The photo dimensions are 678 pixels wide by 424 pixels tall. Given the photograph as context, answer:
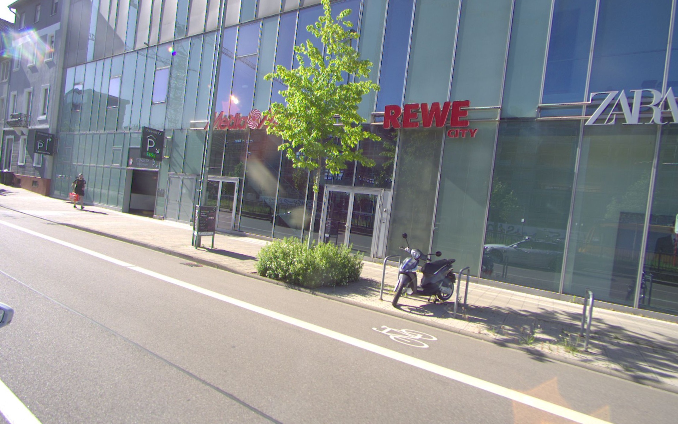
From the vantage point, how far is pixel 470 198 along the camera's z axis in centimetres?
1024

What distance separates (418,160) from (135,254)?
28.3 feet

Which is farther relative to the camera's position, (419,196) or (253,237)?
(253,237)

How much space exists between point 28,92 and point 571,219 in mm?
38095

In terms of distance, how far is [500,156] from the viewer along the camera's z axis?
32.4 feet

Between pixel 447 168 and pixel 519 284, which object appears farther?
pixel 447 168

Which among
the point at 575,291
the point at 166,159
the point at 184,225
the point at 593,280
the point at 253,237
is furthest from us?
the point at 166,159

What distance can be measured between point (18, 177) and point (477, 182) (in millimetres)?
35640

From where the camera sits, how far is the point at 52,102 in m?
25.5

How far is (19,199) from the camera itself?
21.2m

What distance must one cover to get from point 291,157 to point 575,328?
7.01 meters

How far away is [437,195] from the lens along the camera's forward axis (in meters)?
10.7

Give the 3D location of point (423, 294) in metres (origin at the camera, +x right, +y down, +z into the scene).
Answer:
(1.64, 1.39, 6.94)

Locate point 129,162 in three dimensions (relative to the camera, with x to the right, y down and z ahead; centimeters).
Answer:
(-1222, -332, 2021)

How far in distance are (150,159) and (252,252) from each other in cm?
1015

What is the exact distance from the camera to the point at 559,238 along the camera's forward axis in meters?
9.04

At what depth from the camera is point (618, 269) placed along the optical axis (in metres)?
9.27

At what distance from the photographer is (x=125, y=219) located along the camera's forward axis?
1721 cm

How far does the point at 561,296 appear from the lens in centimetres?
894

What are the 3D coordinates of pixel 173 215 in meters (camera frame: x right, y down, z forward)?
(-8.53, -0.28, 17.78)

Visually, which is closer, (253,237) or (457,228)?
(457,228)

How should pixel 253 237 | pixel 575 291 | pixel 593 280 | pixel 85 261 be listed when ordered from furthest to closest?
pixel 253 237, pixel 593 280, pixel 575 291, pixel 85 261

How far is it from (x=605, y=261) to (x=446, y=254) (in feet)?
13.6
